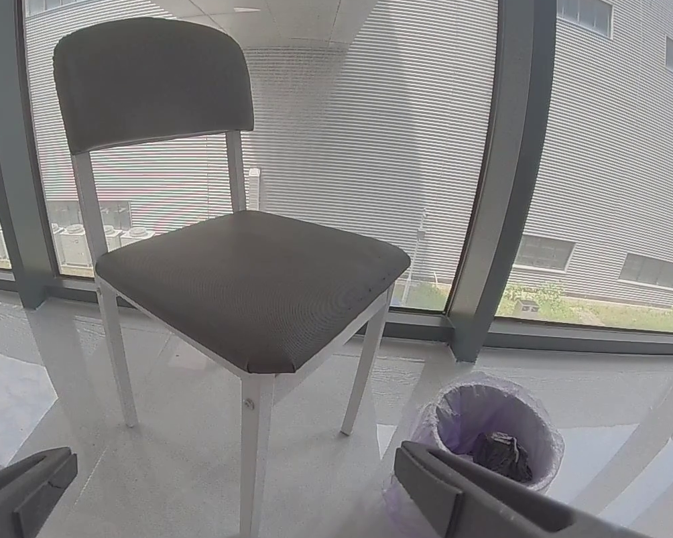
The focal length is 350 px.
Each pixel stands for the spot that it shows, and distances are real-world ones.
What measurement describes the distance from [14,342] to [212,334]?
0.907m

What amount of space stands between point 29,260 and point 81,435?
24.64 inches

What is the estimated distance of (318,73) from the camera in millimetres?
803

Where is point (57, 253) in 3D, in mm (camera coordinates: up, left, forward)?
(61, 924, 914)

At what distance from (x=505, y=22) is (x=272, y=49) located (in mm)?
586

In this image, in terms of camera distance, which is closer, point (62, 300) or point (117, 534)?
point (117, 534)

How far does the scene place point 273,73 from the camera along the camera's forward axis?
0.792 metres

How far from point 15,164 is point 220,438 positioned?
3.121ft

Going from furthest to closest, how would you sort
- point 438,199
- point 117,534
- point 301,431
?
point 438,199 > point 301,431 > point 117,534

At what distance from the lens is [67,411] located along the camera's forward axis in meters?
0.585

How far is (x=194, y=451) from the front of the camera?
23.75 inches

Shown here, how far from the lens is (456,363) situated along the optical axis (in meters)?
0.992

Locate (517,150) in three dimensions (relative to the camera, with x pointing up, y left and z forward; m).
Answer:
(0.270, -0.432, 0.789)

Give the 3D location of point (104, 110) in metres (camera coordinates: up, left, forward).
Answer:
(0.225, 0.301, 0.375)

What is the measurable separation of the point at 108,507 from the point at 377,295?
1.920 ft

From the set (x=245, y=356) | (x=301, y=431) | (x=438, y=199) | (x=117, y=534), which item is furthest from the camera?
(x=438, y=199)

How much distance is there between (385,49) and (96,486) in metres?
1.148

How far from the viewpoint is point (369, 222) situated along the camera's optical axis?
3.201 ft

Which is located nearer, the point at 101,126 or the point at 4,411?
the point at 101,126

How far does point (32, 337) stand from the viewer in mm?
751

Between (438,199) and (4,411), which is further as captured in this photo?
(438,199)

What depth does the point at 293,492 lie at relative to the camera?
57.9 cm

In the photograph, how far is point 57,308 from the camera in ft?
2.933
